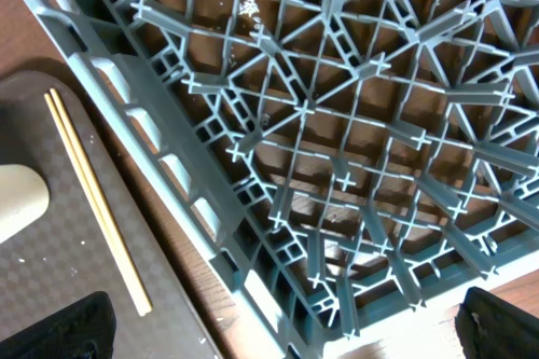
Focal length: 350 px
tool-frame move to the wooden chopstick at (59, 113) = left by 0.209 m / up by 0.003 m / forward by 0.254 m
